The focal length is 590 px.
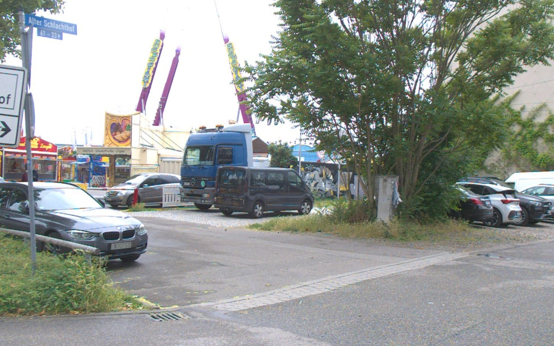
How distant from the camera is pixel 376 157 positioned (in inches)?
771

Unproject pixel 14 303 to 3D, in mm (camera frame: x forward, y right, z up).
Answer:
(6938, -3153, -1494)

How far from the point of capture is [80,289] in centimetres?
722

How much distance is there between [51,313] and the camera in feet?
22.7

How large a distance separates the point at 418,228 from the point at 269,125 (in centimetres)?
509

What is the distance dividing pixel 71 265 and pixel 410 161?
38.2ft

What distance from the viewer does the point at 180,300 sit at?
8139 mm

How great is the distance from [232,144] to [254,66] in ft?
30.3

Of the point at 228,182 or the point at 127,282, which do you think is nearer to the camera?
the point at 127,282

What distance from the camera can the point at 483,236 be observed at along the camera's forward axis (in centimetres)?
1691

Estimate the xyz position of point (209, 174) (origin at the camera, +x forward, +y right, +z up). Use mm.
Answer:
(25188, -2911, -54)

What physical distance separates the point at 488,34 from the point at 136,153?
23.0 metres

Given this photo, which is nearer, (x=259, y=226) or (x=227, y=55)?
(x=259, y=226)

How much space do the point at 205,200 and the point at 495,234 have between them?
1240 centimetres

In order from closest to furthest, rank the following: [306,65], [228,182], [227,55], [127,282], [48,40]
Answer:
[48,40]
[127,282]
[306,65]
[228,182]
[227,55]

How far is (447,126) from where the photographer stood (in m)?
18.3

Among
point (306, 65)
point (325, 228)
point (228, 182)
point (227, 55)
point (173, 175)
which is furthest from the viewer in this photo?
point (227, 55)

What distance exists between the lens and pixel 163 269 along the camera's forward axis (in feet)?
34.4

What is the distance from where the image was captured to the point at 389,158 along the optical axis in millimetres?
18995

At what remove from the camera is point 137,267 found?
10534 mm

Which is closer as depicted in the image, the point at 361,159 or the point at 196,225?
the point at 361,159

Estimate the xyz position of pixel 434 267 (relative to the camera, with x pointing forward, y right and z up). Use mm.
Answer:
(10807, 2860, -1650)

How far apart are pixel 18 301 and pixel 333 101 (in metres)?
10.9
